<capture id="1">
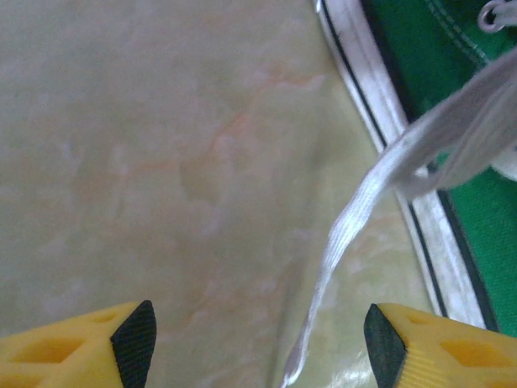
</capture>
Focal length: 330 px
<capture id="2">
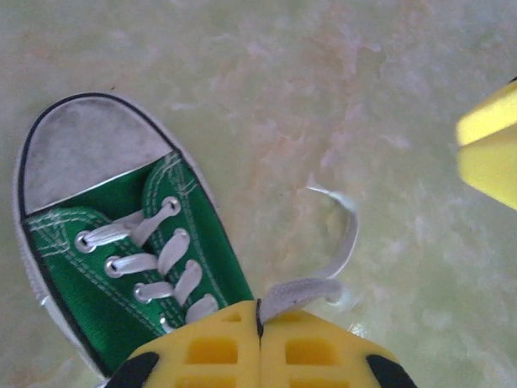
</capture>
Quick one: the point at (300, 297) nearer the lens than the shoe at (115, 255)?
yes
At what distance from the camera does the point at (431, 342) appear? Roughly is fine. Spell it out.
twenty-two centimetres
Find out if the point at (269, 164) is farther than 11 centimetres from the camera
yes
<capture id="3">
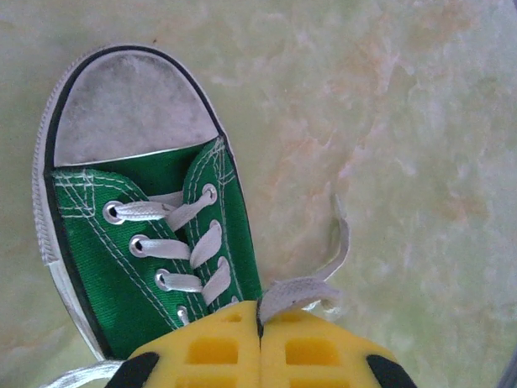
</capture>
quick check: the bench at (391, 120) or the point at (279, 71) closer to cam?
the point at (279, 71)
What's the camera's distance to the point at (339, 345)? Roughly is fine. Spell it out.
seven centimetres
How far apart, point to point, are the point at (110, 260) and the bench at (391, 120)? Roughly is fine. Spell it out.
twenty-four centimetres
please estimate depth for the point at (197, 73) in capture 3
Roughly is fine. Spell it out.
twenty centimetres
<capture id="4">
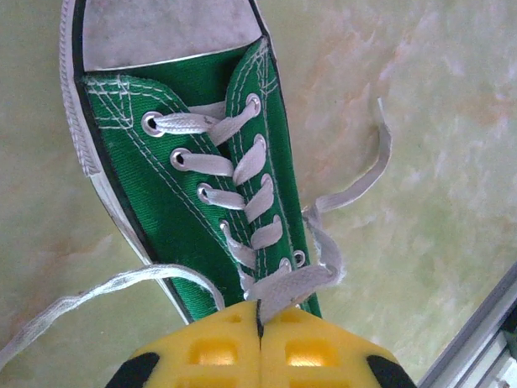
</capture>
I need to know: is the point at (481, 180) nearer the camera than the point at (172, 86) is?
no
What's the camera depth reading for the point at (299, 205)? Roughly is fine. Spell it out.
sixteen centimetres
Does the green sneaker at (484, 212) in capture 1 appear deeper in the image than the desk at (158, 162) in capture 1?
no
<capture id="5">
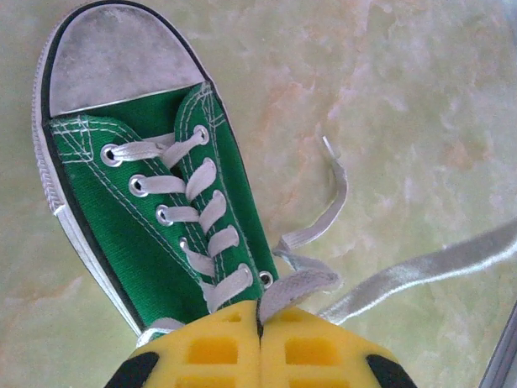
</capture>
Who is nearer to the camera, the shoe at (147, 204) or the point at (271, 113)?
the shoe at (147, 204)
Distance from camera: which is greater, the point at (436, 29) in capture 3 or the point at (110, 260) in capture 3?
the point at (436, 29) in capture 3
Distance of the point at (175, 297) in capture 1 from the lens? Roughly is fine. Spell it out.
twelve centimetres
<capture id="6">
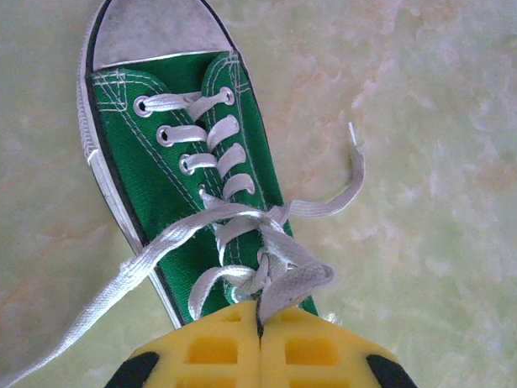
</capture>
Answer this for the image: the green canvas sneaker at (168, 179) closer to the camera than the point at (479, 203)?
yes
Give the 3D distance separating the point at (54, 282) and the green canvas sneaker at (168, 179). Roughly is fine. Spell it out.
seven centimetres
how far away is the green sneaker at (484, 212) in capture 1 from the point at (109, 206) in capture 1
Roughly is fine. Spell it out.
thirteen centimetres
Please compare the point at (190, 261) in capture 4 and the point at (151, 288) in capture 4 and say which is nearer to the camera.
the point at (190, 261) in capture 4
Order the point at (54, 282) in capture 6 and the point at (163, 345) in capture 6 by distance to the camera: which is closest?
the point at (163, 345) in capture 6
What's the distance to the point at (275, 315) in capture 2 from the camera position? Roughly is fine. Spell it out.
eight centimetres
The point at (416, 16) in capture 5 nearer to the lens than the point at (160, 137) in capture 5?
no
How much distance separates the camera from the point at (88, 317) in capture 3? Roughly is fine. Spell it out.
thirteen centimetres
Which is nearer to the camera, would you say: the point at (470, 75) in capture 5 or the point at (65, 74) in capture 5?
the point at (65, 74) in capture 5
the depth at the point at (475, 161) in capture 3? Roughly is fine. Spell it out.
thirty-three centimetres
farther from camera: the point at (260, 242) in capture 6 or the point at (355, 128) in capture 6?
the point at (355, 128) in capture 6
